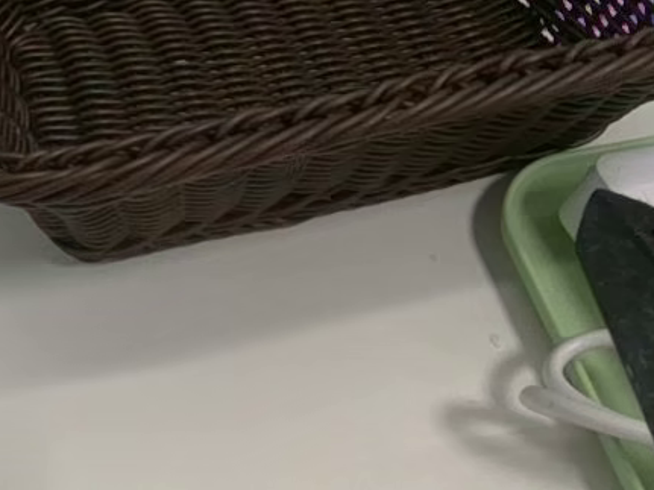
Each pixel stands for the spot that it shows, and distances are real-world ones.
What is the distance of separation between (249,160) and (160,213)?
0.204ft

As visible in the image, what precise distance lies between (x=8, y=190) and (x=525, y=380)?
19.6 cm

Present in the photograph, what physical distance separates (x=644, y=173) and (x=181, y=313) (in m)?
0.17

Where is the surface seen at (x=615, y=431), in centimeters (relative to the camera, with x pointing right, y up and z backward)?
(8.5, -5.7, -32.2)

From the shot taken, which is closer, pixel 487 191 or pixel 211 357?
pixel 211 357

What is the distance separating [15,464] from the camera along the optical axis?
326mm

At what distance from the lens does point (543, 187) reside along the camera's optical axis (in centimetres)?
40.8

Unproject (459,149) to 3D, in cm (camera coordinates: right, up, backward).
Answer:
(4.6, 3.5, -37.5)

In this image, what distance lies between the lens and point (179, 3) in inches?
17.68

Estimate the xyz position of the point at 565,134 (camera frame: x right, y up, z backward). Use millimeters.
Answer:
(87, 42, -397)

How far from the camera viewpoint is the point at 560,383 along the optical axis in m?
0.34

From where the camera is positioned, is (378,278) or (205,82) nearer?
(378,278)

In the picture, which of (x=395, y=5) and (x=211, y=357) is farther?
(x=395, y=5)

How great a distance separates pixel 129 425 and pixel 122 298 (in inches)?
2.10

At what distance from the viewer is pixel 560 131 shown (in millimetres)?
391

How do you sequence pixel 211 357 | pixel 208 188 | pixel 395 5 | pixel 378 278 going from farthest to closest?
pixel 395 5 → pixel 378 278 → pixel 211 357 → pixel 208 188

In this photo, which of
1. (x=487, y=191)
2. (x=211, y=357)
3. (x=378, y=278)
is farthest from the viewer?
(x=487, y=191)

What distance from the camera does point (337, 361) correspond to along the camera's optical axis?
0.36 metres

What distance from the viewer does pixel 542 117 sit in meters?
0.37

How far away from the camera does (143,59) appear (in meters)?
0.42

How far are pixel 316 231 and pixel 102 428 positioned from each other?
11.6 cm

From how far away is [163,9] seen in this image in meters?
0.44

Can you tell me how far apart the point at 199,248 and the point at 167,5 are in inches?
5.11
